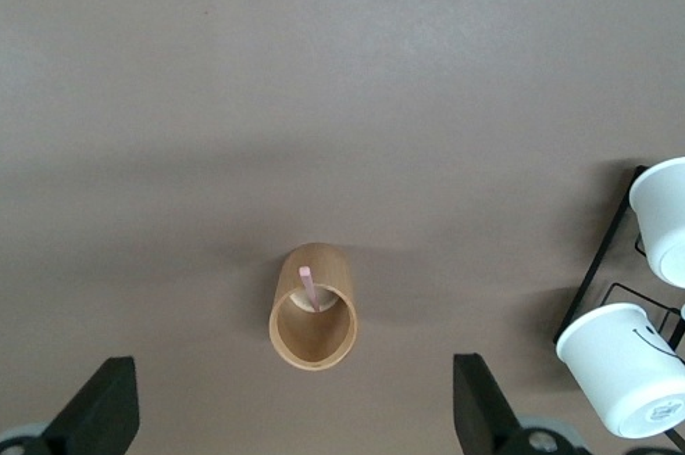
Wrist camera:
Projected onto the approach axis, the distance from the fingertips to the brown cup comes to 14.7 inches.
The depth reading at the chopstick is 18.2 inches.
